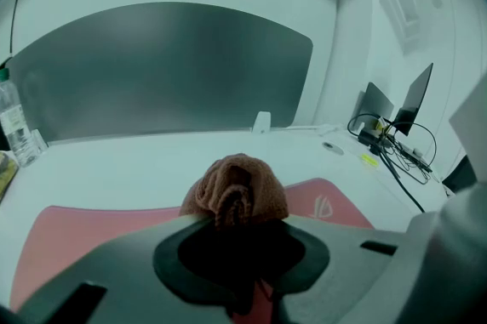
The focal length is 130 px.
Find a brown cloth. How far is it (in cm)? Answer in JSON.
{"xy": [240, 190], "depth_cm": 8.3}
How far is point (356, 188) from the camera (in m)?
0.18
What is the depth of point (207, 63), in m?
0.20
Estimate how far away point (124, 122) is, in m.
0.20
